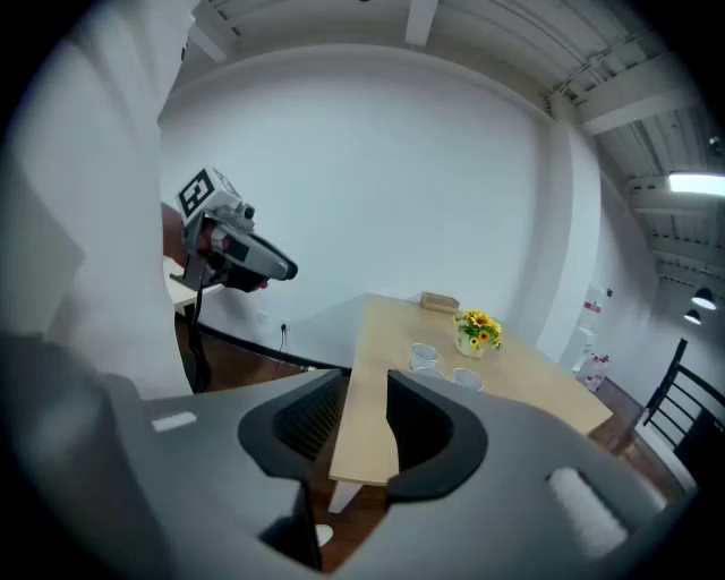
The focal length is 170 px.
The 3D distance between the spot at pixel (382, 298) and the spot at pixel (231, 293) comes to 123 centimetres.
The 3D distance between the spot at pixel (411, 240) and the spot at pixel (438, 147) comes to 62 centimetres.
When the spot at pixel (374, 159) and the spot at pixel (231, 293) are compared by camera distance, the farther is the spot at pixel (231, 293).
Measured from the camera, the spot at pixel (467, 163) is 82 centimetres away.
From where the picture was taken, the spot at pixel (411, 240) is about 98 centimetres away.
